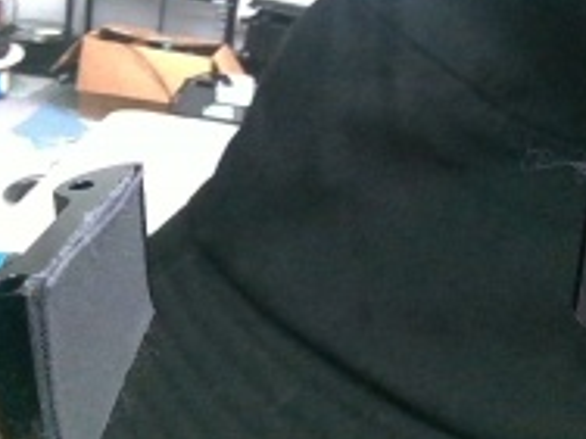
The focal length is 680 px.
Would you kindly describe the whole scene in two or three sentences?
Dark, softly creased fabric covers most of the picture, and a black gripper finger with a grey pad stands at the left edge. Behind it, at the upper left, there is a pale surface and an open cardboard box. The background is blurry and looks like an indoor work area.
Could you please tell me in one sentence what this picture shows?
A large piece of dark fabric fills most of the view, with a padded gripper finger on the left and a blurry, cluttered work area behind.
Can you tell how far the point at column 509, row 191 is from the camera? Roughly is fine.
Roughly 173mm.
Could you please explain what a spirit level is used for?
A spirit level is used to check whether a surface is perfectly horizontal or vertical.
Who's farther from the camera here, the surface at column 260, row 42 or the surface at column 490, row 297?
The surface at column 260, row 42.
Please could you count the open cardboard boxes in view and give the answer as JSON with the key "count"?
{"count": 1}
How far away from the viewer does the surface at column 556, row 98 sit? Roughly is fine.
Roughly 166mm.
